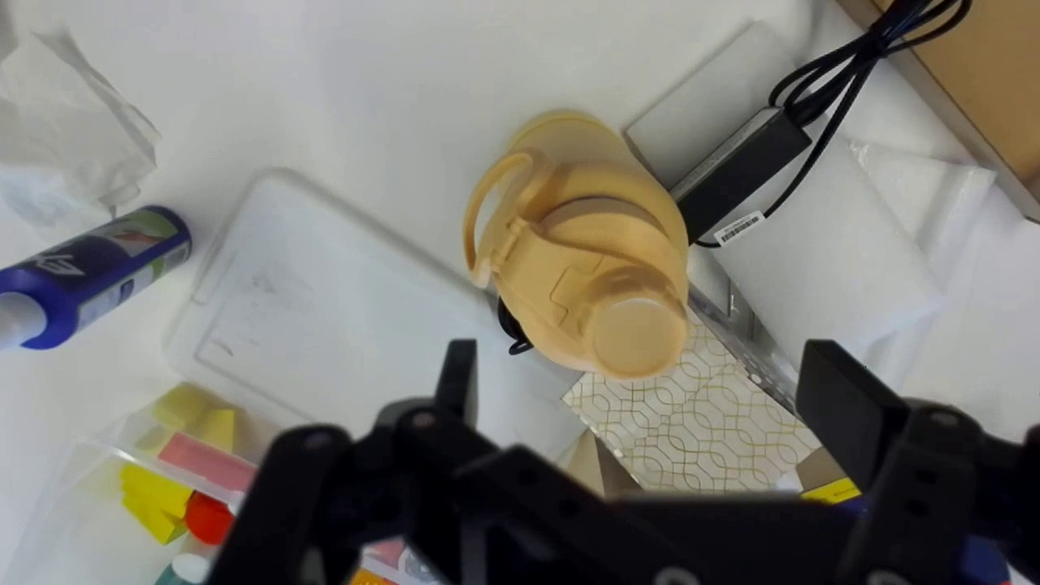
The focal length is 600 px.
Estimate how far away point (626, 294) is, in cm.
20.7
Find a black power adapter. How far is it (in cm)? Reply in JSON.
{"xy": [739, 175], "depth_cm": 37.8}
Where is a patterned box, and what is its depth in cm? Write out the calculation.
Pixel: (691, 423)
Opposite edges: (638, 484), (749, 375)
Apparent size = √((749 - 638)² + (484 - 375)²) = 156 px
Physical size ≈ 10.3 cm
Distance from the camera = focal length · physical size / apparent size = 600 · 10.3 / 156 = 39.6 cm
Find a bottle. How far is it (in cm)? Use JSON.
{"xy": [585, 236], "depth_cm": 22.3}
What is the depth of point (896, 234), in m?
0.413
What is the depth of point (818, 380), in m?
0.148
